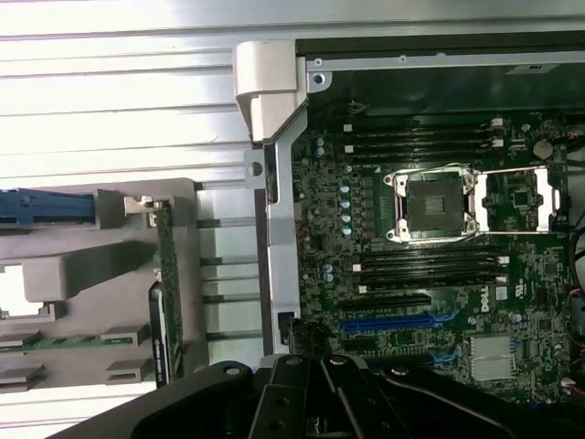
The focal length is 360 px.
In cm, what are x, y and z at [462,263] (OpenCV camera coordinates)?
(17.4, 4.1, 36.4)

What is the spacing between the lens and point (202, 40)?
0.37 m

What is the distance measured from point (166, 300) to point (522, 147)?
0.37 meters

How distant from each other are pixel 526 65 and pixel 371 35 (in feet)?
0.65

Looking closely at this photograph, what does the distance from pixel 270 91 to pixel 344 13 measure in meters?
0.23

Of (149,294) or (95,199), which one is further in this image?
(95,199)

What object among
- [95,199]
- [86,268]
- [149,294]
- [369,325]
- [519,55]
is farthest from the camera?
[369,325]

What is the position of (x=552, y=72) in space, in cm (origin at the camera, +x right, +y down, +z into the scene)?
(18.6, -10.8, 25.4)

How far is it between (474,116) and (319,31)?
0.595ft

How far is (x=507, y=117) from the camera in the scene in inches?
14.29

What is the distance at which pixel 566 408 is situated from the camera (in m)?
0.38

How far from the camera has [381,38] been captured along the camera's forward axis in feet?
0.68

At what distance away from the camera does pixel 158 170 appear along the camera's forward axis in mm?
375

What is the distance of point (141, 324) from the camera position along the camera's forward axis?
374 millimetres

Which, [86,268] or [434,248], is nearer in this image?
[86,268]

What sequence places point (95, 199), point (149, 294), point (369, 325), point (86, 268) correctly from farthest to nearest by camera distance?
point (369, 325), point (95, 199), point (149, 294), point (86, 268)

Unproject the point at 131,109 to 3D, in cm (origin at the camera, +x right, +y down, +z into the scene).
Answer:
(-16.7, -11.9, 37.2)

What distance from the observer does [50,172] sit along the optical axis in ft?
1.22

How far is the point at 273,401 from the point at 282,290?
0.13 meters

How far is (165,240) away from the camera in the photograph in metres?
0.31

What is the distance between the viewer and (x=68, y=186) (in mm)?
365

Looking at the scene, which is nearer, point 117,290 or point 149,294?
point 149,294
